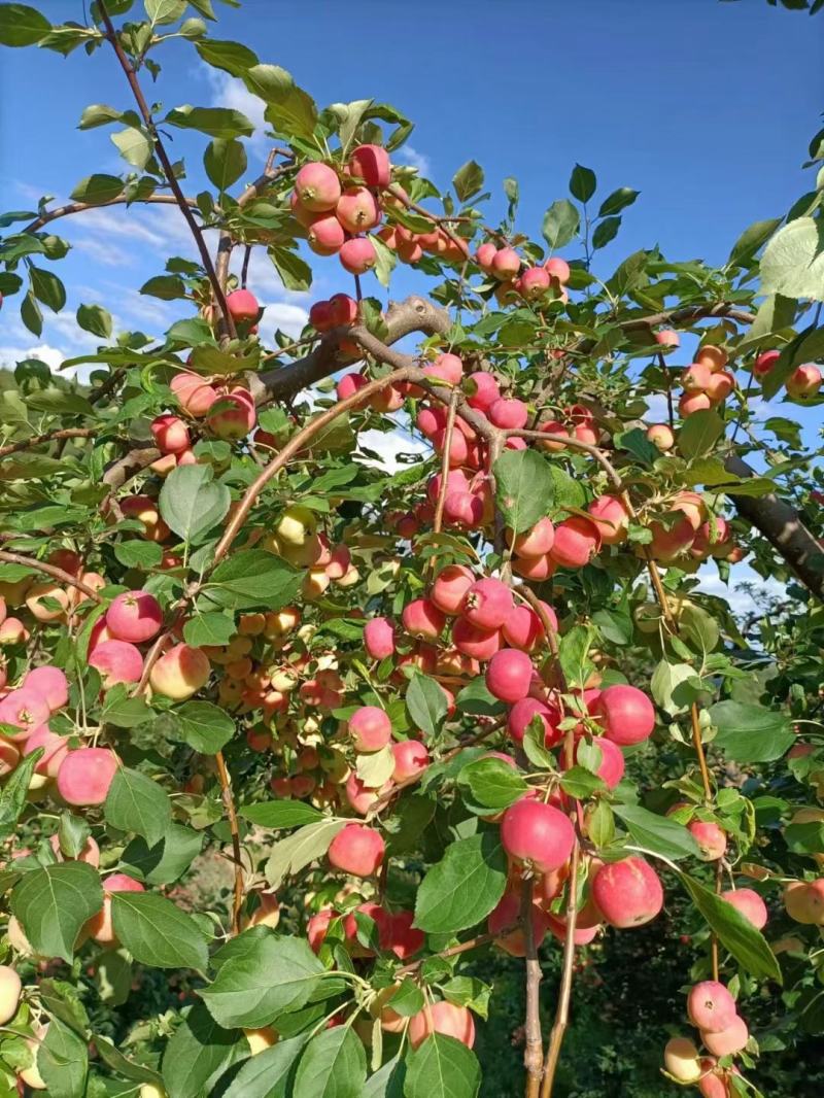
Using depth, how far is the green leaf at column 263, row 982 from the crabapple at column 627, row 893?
21.9 cm
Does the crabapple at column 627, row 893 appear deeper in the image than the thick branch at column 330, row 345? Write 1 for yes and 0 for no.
0
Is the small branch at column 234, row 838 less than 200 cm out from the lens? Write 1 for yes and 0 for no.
1
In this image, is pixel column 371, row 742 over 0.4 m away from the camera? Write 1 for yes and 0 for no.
1
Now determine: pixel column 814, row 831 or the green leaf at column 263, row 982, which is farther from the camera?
pixel column 814, row 831
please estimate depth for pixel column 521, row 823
57.0 cm
